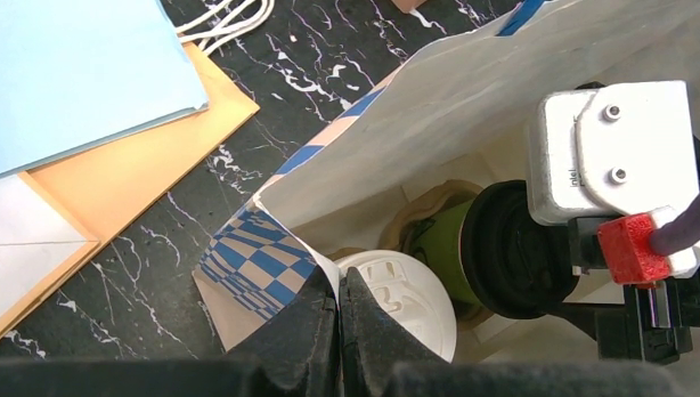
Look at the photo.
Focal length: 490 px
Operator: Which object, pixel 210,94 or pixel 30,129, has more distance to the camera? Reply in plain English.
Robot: Pixel 210,94 sits farther back.
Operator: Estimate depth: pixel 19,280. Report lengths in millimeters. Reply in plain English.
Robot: 324 mm, roughly.
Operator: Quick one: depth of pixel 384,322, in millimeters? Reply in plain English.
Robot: Pixel 384,322 sits about 95 mm away.
